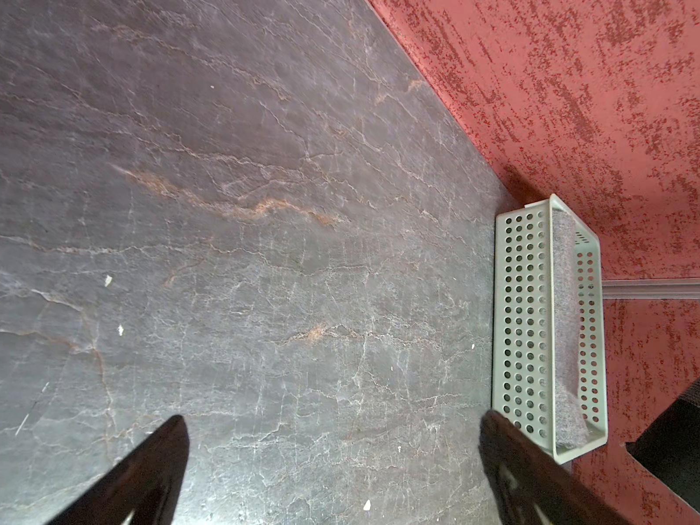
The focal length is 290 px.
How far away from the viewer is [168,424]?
0.279 feet

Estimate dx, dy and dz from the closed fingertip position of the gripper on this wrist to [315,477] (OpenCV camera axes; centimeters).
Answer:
(-2.5, 12.2, 15.5)

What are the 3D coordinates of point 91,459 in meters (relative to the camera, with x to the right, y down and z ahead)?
(-0.146, 0.104, 0.159)

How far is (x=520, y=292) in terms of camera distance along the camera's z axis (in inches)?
17.53

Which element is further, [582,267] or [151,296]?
[582,267]

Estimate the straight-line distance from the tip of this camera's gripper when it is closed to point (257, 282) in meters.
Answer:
0.155

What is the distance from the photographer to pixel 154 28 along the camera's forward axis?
195mm

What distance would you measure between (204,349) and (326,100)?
238mm

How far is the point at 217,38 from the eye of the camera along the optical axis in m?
0.223

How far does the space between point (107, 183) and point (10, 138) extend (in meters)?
0.045

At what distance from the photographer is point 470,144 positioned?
0.468m

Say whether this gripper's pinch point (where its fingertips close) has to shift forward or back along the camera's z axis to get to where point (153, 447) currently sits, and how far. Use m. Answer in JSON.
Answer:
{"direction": "back", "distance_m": 0.019}

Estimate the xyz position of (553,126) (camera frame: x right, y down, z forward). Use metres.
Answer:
(0.292, -0.185, 0.439)

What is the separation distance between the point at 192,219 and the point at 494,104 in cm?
44.0

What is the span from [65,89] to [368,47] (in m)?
0.287

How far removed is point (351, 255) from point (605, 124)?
0.401 meters

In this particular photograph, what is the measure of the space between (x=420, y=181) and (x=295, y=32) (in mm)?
206

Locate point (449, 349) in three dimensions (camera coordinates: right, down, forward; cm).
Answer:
(12.8, 10.6, 39.3)

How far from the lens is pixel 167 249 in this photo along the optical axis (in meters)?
0.191

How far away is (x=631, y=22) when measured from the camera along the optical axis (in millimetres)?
315

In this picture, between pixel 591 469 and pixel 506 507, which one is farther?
pixel 591 469

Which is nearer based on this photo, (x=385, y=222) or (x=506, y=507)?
(x=506, y=507)

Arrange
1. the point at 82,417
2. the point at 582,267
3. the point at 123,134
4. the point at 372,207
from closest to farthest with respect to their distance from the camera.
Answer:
the point at 82,417 < the point at 123,134 < the point at 372,207 < the point at 582,267

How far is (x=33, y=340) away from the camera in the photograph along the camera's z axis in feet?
0.485

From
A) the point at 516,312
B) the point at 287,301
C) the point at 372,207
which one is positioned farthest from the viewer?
the point at 516,312

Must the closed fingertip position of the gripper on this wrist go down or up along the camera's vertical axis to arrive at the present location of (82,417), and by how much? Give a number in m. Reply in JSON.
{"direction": "down", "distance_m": 0.032}

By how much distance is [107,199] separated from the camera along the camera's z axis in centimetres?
17.2
